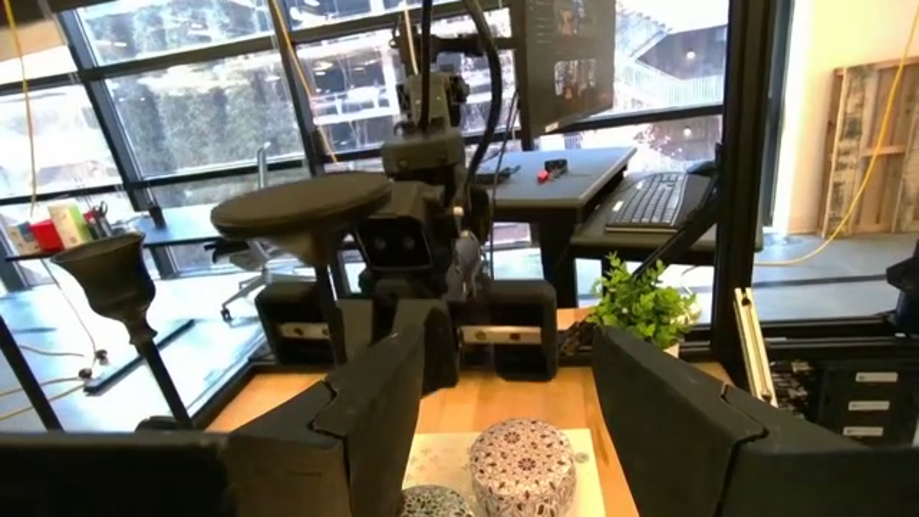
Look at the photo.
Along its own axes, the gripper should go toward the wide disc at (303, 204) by 2.8 in to the left and 0.6 in up.
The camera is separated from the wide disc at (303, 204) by 6.9 in.
